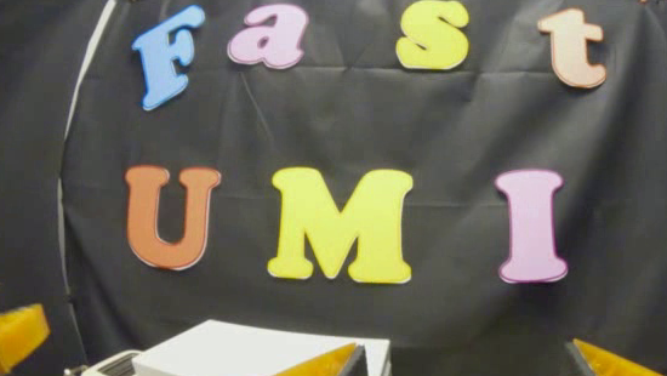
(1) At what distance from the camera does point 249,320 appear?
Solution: Its depth is about 96 cm.
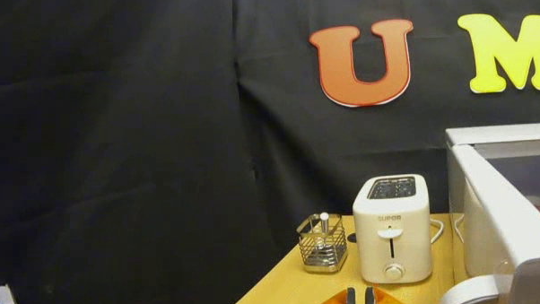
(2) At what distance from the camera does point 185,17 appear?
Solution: Its depth is about 75 cm.
